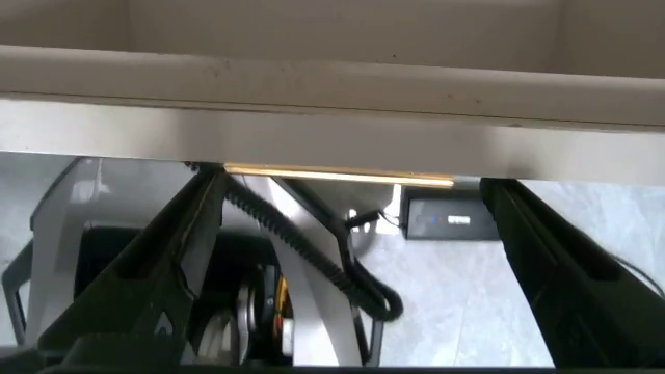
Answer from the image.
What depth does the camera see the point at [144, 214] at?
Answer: 0.443 m
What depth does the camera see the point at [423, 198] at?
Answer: 0.698 m
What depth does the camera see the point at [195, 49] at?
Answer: 0.251 m
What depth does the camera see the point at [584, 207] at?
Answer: 0.692 m
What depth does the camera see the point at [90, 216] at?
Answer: 0.446 m
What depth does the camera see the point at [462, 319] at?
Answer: 0.813 m
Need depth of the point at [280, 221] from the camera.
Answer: 0.440 m
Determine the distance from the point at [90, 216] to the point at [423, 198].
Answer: 0.568 m
